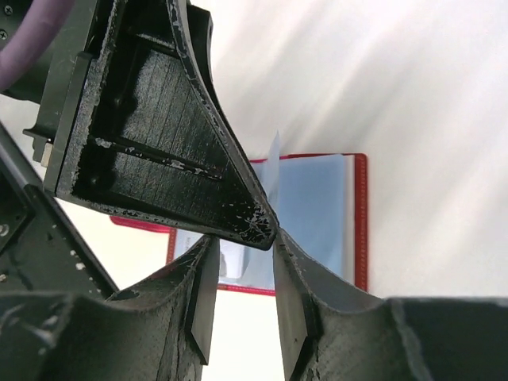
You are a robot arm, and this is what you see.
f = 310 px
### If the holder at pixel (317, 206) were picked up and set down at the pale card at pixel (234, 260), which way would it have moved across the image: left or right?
Left

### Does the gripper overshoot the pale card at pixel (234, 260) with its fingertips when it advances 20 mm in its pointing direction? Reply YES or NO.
NO

